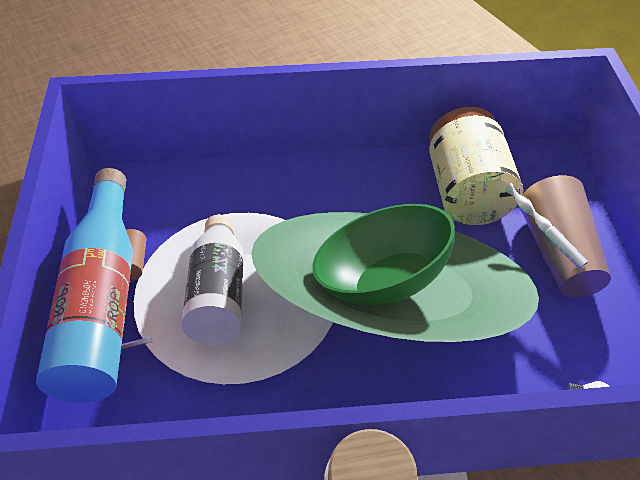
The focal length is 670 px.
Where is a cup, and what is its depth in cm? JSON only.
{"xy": [575, 227], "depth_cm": 64.3}
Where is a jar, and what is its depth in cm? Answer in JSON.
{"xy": [473, 166], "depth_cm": 66.8}
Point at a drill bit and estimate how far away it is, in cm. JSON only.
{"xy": [549, 230], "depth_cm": 62.6}
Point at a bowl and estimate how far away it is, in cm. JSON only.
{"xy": [385, 254], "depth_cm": 61.3}
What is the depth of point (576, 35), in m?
2.000
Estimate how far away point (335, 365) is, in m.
0.620
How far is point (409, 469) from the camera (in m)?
0.432
